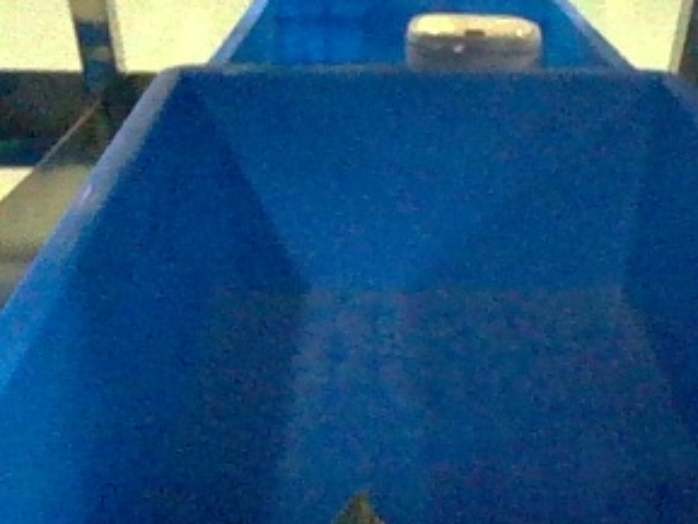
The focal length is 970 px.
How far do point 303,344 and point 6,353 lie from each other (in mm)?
335

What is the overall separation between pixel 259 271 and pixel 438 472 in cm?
23.9

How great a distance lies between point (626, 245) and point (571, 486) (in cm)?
23.8

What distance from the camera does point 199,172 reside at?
0.660 meters

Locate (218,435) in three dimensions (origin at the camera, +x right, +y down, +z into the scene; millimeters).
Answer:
(-77, 106, 588)

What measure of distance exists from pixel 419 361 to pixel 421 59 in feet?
1.238

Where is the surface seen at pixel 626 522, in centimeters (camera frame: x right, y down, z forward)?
(15.3, 14.3, 50.9)

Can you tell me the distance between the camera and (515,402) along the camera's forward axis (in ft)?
1.994

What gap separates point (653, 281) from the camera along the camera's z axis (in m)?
0.652

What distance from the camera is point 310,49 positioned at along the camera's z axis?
1058mm

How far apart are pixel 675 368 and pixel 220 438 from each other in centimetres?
29.1

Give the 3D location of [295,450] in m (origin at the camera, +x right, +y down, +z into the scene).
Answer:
(-0.030, 0.113, 0.576)

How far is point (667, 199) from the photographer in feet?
2.070

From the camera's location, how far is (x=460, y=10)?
41.65 inches

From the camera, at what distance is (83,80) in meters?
1.097

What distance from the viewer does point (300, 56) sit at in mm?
1059

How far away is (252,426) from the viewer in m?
0.595
